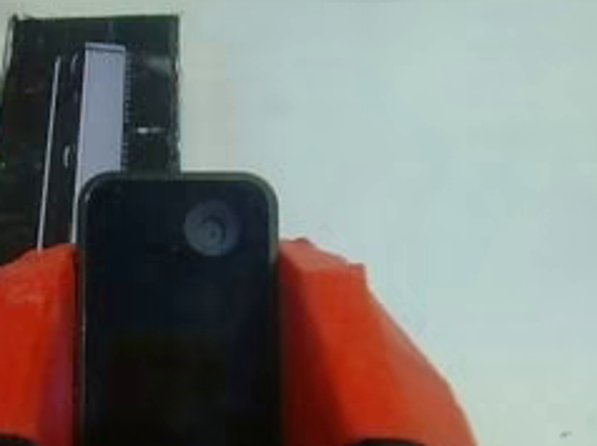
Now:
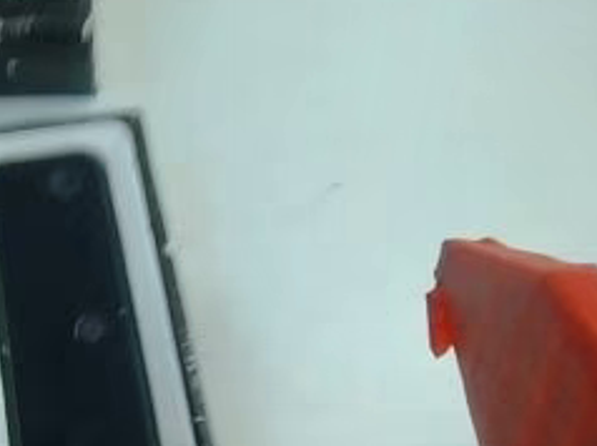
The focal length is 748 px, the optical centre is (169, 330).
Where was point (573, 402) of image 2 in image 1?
on the gripper
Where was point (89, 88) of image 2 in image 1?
hidden
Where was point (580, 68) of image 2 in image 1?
out of view
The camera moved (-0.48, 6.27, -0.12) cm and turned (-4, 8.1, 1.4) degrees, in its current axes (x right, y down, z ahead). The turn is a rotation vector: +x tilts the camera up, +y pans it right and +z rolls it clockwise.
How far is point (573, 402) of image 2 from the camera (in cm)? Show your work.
In image 1: it moves with the camera, so can't triangulate
Depth ≈ 8.6 cm
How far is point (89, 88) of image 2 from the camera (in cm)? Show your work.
In image 1: hidden, so can't triangulate
Depth ≈ 20.0 cm
